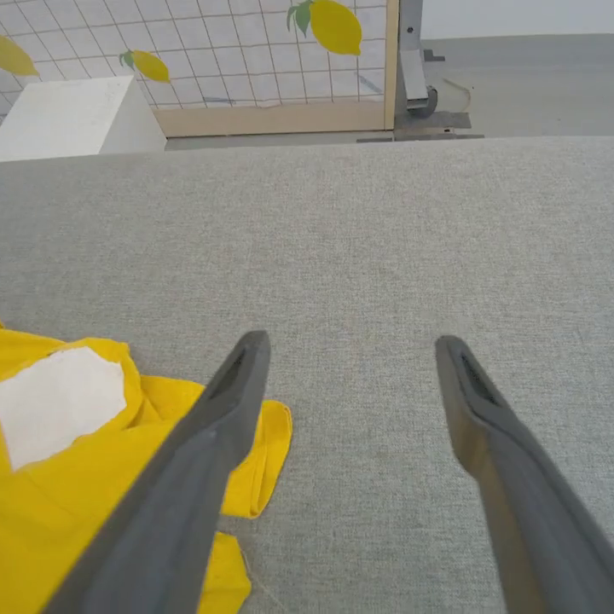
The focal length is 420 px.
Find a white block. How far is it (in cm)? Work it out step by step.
Location: (84, 116)
Opposite edges: (3, 122), (152, 113)
Size in pixels = √((152 - 3)² + (122 - 113)²) = 149 px
Real size ≈ 25.7 cm
Distance = focal length × real size / size in pixels = 420 × 25.7 / 149 = 72.4 cm
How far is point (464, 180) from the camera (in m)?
0.295
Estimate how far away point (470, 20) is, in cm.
82.3
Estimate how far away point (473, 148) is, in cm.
32.2
